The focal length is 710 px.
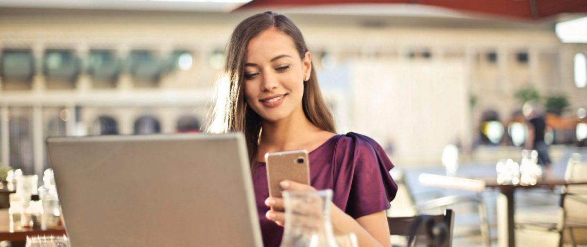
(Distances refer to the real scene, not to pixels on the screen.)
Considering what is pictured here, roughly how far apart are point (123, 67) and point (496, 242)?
105 ft

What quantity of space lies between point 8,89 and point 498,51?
28019mm

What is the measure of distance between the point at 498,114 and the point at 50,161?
153 ft

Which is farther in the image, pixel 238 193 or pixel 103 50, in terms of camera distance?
pixel 103 50

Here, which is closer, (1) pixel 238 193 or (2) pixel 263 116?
(1) pixel 238 193

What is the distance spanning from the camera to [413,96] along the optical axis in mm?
35562

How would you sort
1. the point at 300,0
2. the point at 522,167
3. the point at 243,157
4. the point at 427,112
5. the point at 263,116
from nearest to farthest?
the point at 243,157 < the point at 263,116 < the point at 300,0 < the point at 522,167 < the point at 427,112

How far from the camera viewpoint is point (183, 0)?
38.1m

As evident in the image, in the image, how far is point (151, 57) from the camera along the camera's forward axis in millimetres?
37562

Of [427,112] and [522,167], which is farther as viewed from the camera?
[427,112]

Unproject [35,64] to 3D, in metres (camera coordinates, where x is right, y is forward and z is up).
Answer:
(-12.49, 34.34, 2.88)

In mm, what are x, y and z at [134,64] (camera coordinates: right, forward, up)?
(-8299, 36969, 3097)

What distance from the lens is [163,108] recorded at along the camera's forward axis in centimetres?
3669

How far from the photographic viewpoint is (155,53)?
38.3 metres

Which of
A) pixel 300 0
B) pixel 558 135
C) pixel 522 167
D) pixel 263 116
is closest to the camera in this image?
pixel 263 116

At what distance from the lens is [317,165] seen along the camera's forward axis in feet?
5.12

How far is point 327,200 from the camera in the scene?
836 mm

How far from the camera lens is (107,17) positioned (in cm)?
3841

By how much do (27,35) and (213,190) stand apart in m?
38.6

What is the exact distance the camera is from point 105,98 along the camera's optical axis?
114ft

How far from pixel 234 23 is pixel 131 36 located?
5.58 m

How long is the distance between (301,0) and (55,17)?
1453 inches

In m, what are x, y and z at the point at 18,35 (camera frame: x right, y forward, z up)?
(-14.14, 36.53, 4.54)
